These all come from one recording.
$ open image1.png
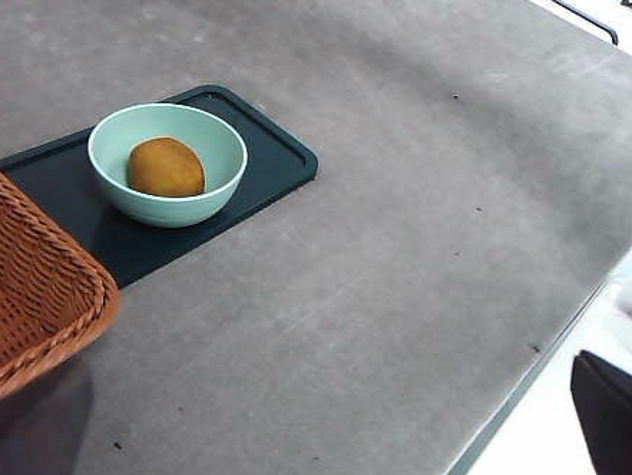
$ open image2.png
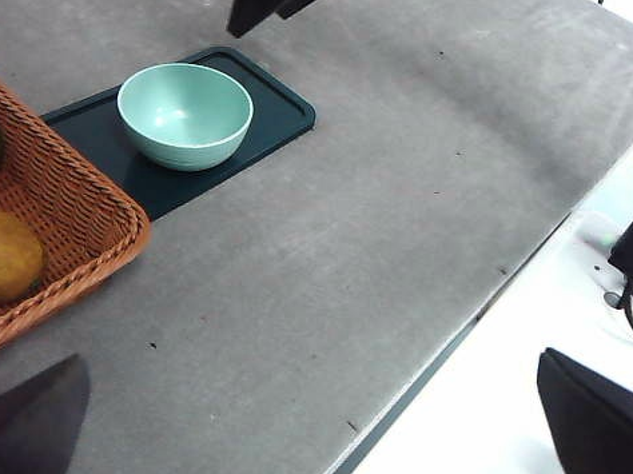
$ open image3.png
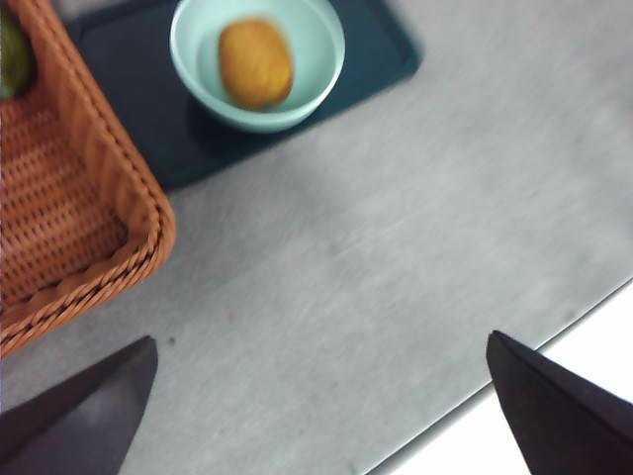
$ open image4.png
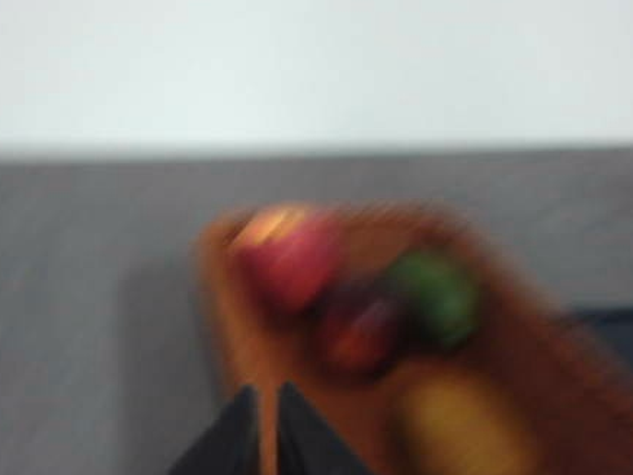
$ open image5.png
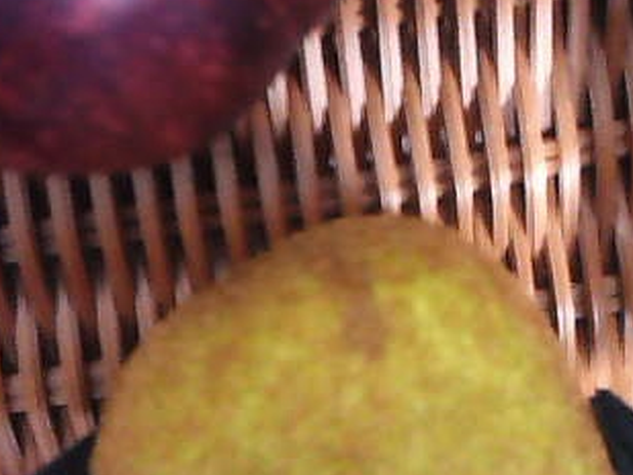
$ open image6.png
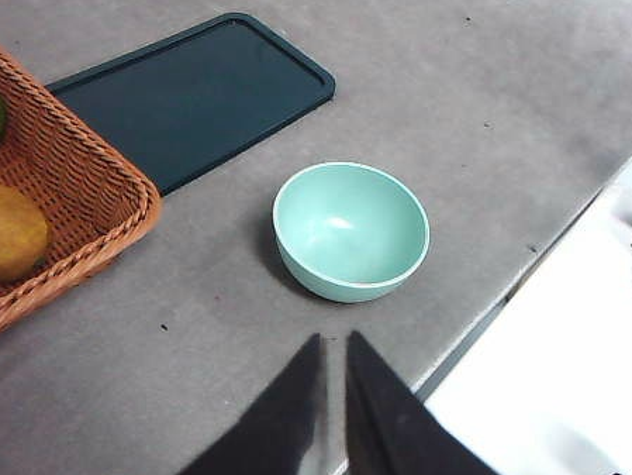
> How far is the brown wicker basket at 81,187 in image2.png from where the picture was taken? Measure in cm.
47.3
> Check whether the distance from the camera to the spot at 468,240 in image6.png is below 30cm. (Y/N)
N
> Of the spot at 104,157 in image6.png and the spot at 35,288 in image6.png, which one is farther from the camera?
spot at 104,157 in image6.png
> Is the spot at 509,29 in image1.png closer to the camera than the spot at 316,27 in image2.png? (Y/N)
N
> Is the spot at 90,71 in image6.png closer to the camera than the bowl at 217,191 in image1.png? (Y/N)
N
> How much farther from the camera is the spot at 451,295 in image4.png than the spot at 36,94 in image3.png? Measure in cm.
8.5
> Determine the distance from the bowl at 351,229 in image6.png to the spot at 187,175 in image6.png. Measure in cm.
14.7
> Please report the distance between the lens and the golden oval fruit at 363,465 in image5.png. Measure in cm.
8.3
